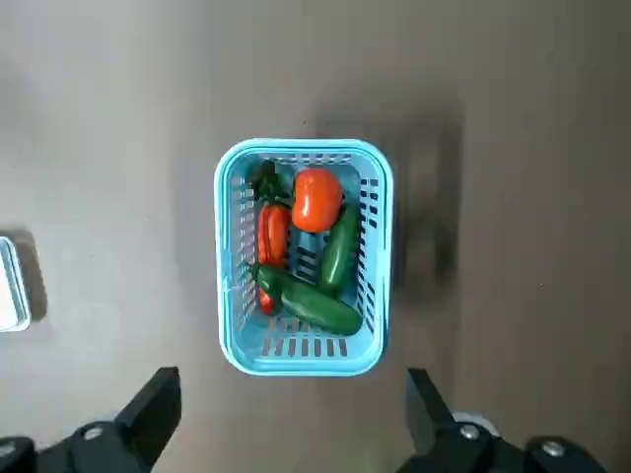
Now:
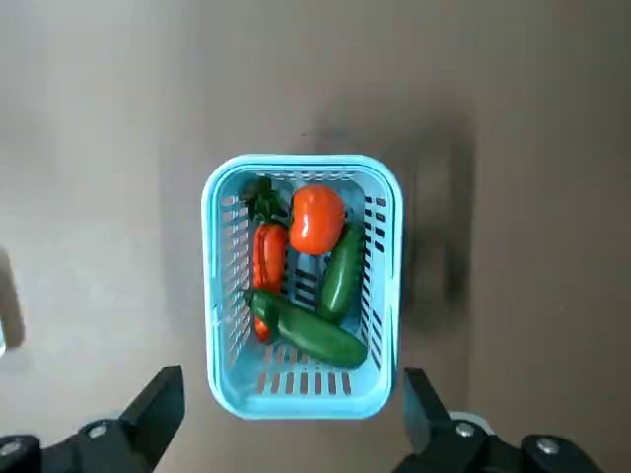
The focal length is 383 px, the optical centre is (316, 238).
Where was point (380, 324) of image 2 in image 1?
[374, 294]
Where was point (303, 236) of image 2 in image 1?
[304, 215]
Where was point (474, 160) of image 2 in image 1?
[462, 146]
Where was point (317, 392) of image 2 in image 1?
[317, 354]
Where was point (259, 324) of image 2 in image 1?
[264, 297]
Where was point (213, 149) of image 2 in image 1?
[221, 135]
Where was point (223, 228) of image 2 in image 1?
[232, 205]
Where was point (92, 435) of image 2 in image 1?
on the gripper
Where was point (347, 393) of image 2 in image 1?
[344, 355]
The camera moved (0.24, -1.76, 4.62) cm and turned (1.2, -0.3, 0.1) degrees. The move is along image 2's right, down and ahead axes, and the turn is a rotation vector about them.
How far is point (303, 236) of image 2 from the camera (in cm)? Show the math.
In image 1: (304, 215)
Lens distortion: small
Corrected for the turn = (304, 215) rotated by (-1.2, 0.3, -0.1) degrees = (306, 223)
Disparity in y = 223 − 236 = -13 px
Pixels from centre = 223 − 238 = -15 px
Depth = (focal length × move down − pixels from centre × move ahead) ÷ disparity = (383 × (-1.76) − (-15) × 4.62) ÷ (-13) = (-674.08 − (-69.3)) ÷ (-13) = -604.78 ÷ (-13) = 46.5 cm
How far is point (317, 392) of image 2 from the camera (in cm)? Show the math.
In image 1: (317, 354)
Lens distortion: small
Corrected for the turn = (317, 354) rotated by (-1.2, 0.3, -0.1) degrees = (319, 363)
Disparity in y = 363 − 392 = -29 px
Pixels from centre = 363 − 238 = 125 px
Depth = (focal length × move down − pixels from centre × move ahead) ÷ disparity = (383 × (-1.76) − 125 × 4.62) ÷ (-29) = (-674.08 − 577.5) ÷ (-29) = -1251.58 ÷ (-29) = 43.2 cm
